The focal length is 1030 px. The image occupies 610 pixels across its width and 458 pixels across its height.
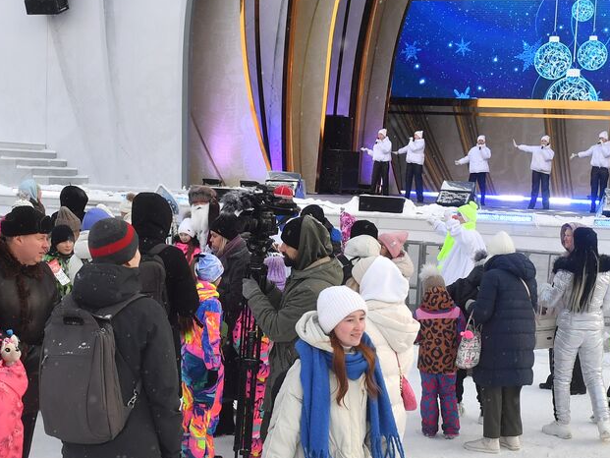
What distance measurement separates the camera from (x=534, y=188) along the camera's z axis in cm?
2052

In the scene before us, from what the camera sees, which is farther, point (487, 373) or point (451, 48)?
point (451, 48)

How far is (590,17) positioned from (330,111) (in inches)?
237

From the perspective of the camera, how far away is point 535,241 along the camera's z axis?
12985 mm

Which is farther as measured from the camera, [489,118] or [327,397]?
[489,118]

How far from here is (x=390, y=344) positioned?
424cm

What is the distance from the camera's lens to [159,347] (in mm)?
3174

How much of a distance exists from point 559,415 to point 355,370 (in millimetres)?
3865

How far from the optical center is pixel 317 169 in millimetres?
22914

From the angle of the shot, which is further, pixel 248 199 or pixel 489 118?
pixel 489 118

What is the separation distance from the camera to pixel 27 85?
19225 millimetres

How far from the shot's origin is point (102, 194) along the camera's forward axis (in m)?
16.6

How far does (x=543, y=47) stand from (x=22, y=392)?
20787 mm

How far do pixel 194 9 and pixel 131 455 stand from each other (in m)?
17.8

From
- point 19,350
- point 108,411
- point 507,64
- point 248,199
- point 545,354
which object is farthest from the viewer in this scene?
point 507,64

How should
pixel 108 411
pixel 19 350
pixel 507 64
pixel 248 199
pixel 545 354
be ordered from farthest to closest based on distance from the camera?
pixel 507 64 → pixel 545 354 → pixel 248 199 → pixel 19 350 → pixel 108 411

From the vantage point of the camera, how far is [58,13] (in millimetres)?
18468

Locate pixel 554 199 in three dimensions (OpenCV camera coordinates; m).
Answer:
(5.69, -0.67, 23.61)

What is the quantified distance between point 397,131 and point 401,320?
67.5 ft

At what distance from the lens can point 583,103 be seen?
75.5 feet

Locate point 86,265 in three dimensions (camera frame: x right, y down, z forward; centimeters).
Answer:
(-68, 12, 322)

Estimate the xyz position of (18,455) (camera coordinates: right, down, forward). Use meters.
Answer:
(-1.10, 0.87, 3.91)

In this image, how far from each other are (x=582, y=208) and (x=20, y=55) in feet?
38.2
